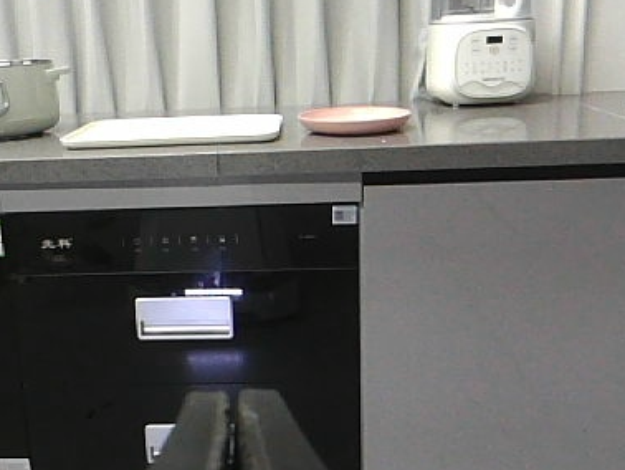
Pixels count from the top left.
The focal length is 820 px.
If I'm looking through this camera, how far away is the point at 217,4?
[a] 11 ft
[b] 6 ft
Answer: b
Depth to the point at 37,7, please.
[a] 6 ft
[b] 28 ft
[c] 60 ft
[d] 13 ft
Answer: a
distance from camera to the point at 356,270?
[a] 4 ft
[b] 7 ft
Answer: a
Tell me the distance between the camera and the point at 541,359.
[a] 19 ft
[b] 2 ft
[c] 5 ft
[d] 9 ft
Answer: c
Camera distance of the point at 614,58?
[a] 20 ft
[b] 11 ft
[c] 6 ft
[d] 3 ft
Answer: c
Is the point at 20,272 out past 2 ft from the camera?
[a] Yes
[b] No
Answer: a
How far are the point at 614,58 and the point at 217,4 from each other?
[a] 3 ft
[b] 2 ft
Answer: a
